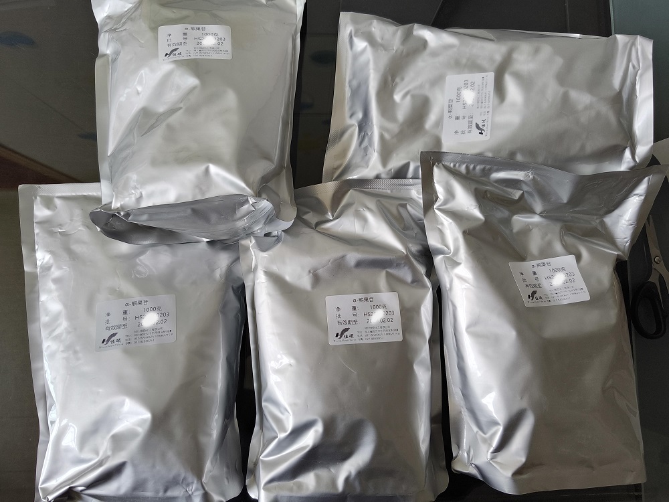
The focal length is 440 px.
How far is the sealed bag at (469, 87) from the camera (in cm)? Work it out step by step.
Endpoints: (333, 96), (654, 96)
Actual size ~ 30.0 cm
Size in the image = 654 - 333 = 321 px
Depth = focal length * actual size / size in the image = 440 * 30.0 / 321 = 41.1 cm
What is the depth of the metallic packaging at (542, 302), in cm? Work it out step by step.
Endpoints: (538, 164), (538, 492)
Actual size ~ 29.9 cm
Size in the image = 492 - 164 = 328 px
Depth = focal length * actual size / size in the image = 440 * 29.9 / 328 = 40.1 cm
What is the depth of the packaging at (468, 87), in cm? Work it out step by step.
Endpoints: (333, 95), (653, 95)
Actual size ~ 29.8 cm
Size in the image = 653 - 333 = 320 px
Depth = focal length * actual size / size in the image = 440 * 29.8 / 320 = 41.0 cm
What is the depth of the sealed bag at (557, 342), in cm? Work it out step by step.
Endpoints: (538, 164), (538, 491)
Actual size ~ 29.8 cm
Size in the image = 491 - 164 = 327 px
Depth = focal length * actual size / size in the image = 440 * 29.8 / 327 = 40.1 cm
